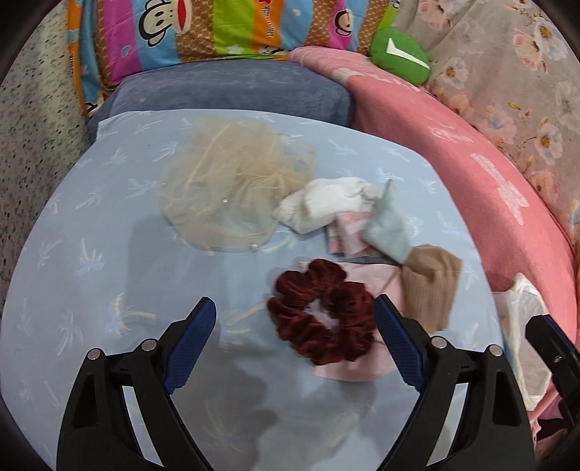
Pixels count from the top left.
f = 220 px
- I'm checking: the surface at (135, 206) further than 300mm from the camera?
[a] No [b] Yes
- [a] No
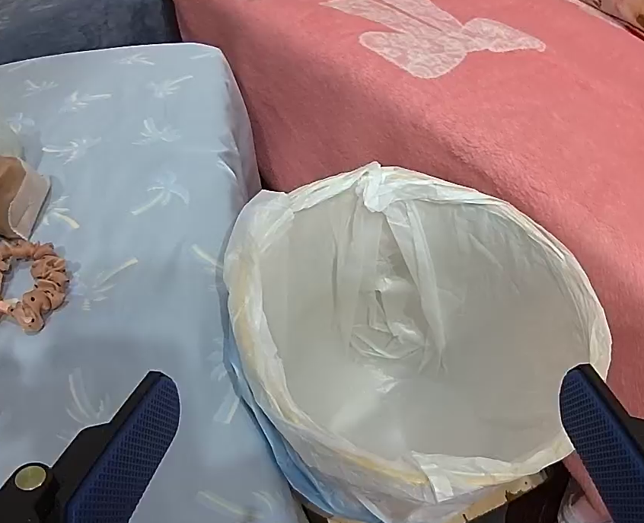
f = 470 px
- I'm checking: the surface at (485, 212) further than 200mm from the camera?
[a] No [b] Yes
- [b] Yes
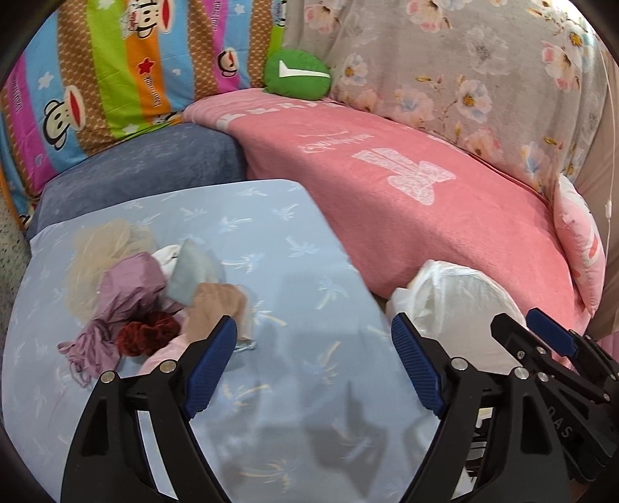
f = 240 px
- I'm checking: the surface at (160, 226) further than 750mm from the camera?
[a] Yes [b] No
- [b] No
